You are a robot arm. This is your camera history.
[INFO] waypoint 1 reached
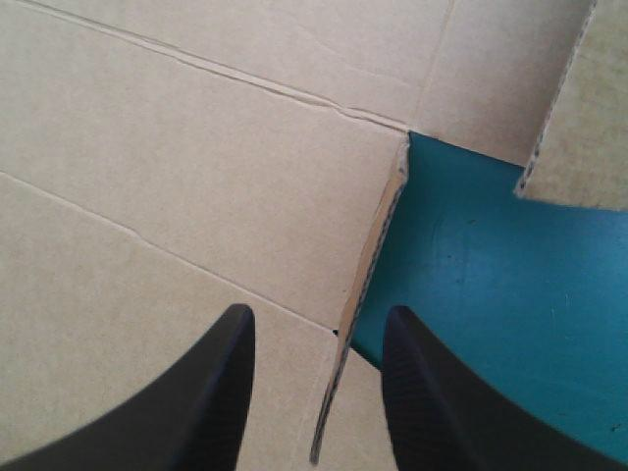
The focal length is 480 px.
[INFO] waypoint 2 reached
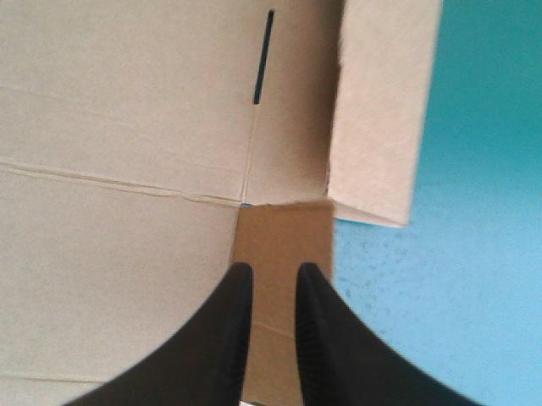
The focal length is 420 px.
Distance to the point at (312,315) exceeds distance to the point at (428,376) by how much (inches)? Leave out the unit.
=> 0.9
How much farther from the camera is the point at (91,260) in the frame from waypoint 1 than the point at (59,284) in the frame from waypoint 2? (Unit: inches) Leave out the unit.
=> 2.1
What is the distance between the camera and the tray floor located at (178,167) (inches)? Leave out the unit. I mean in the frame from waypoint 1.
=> 10.0
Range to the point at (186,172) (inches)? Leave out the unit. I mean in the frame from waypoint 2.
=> 10.3
